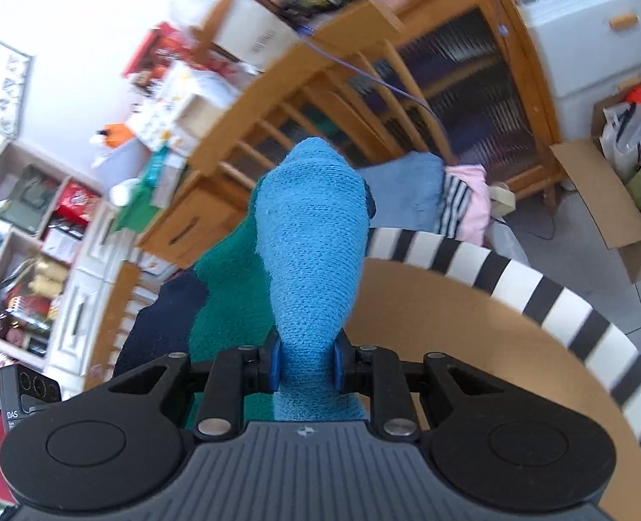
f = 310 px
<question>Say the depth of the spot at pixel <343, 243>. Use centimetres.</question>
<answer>~12.6 cm.</answer>
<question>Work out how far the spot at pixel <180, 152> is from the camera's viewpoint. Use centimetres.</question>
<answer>~65.3 cm.</answer>
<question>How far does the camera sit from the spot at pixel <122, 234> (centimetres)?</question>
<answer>~126.8 cm.</answer>
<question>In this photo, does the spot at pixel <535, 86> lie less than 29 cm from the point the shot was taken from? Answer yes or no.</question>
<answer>No.</answer>
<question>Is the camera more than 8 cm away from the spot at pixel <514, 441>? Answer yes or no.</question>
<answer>No.</answer>
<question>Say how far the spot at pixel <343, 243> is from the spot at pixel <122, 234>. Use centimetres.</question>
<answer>~148.1 cm.</answer>
